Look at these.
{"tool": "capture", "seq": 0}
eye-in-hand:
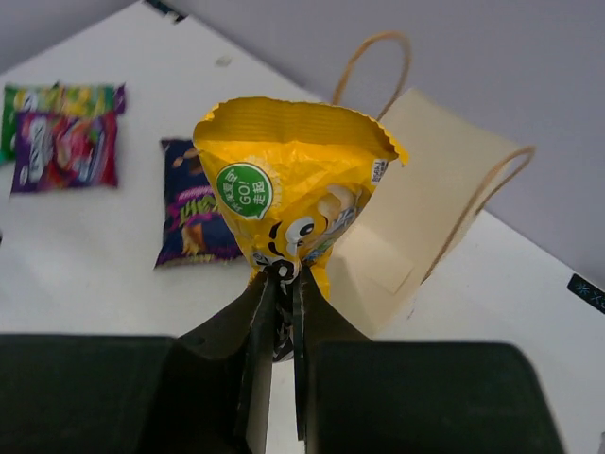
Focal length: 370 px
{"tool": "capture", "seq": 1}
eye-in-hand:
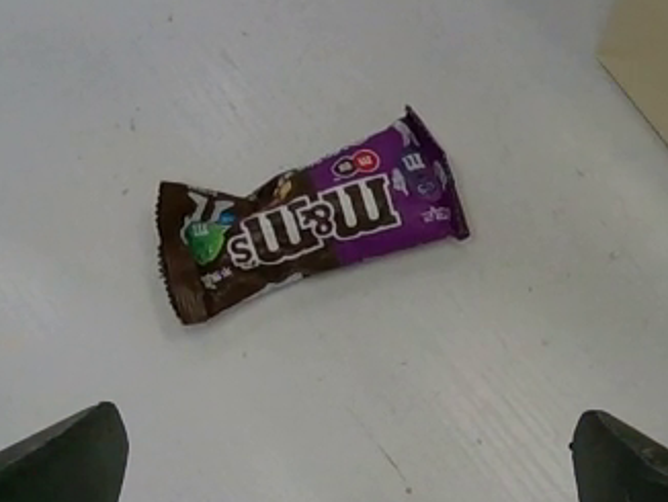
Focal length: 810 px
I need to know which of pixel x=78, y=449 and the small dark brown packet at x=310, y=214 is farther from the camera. The small dark brown packet at x=310, y=214
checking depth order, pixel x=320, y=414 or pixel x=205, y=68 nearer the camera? Pixel x=320, y=414
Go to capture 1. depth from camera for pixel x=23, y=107 Around 39.7 centimeters
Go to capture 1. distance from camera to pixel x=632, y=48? Around 34.0 centimeters
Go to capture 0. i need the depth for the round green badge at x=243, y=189 Around 10.7 centimeters
